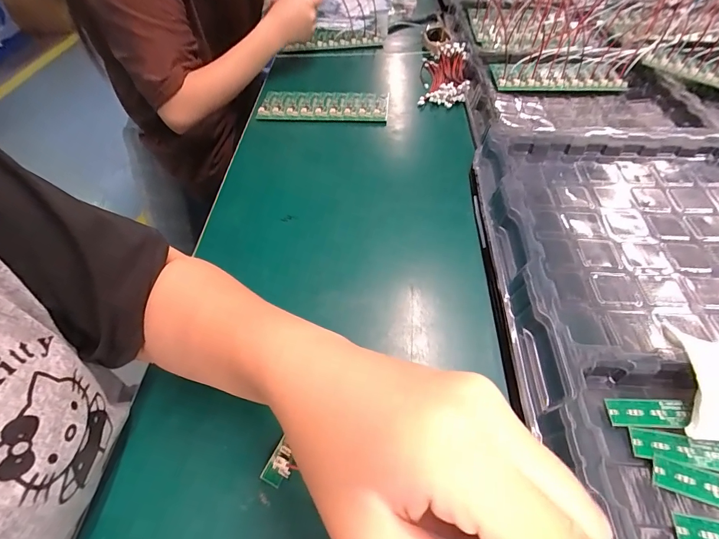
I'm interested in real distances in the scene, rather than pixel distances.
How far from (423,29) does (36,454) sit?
0.814 meters

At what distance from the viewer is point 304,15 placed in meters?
0.581

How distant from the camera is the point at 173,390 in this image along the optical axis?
0.288 m

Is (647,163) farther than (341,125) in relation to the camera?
No

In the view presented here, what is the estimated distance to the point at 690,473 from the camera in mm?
219

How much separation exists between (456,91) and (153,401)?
1.789 feet

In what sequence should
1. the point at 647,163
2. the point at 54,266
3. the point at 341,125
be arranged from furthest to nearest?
the point at 341,125 > the point at 647,163 > the point at 54,266

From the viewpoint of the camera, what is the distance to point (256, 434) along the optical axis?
26.7cm

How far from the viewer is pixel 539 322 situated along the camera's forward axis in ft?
0.890

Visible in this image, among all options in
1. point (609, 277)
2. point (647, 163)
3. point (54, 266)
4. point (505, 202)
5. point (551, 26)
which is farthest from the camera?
point (551, 26)

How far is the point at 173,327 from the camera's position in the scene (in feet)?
0.765

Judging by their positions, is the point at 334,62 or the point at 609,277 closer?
the point at 609,277

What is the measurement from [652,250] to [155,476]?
0.448m

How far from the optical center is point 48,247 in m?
0.195

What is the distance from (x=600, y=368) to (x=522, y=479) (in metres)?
0.200

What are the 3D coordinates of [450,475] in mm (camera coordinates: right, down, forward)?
(22, 51, 90)

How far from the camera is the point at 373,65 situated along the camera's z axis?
0.662 metres

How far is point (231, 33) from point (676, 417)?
2.556 feet

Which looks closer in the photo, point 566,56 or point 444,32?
point 566,56

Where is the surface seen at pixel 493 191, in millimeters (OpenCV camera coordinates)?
(138, -80, 377)

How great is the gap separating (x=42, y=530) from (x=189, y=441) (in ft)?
0.304

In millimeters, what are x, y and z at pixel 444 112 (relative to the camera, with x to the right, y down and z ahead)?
(131, -242, 566)

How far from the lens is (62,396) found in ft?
0.643
